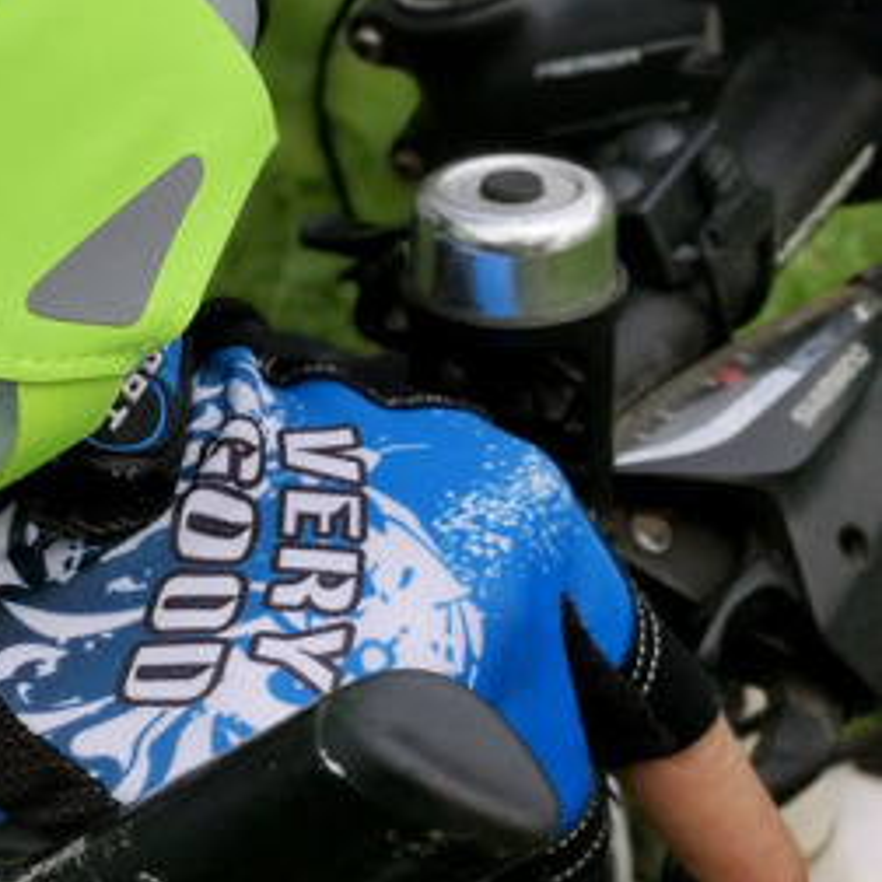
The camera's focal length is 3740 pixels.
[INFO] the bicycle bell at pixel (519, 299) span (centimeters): 5.3
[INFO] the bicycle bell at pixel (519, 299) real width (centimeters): 3.4
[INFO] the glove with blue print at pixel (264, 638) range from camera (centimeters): 54.0
